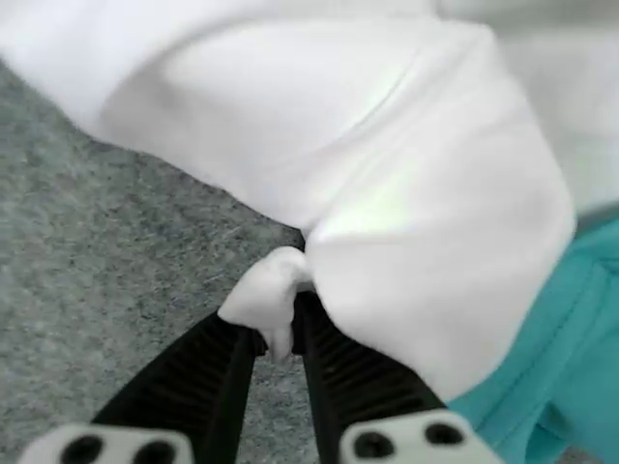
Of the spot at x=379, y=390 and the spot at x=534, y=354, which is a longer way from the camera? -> spot at x=534, y=354
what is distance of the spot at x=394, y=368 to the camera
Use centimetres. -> 9.5
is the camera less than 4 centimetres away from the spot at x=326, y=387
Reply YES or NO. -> NO
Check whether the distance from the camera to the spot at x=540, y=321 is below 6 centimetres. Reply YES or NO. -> NO
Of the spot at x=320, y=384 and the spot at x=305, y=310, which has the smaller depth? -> spot at x=320, y=384
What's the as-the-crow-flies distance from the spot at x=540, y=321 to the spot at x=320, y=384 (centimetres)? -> 8.1
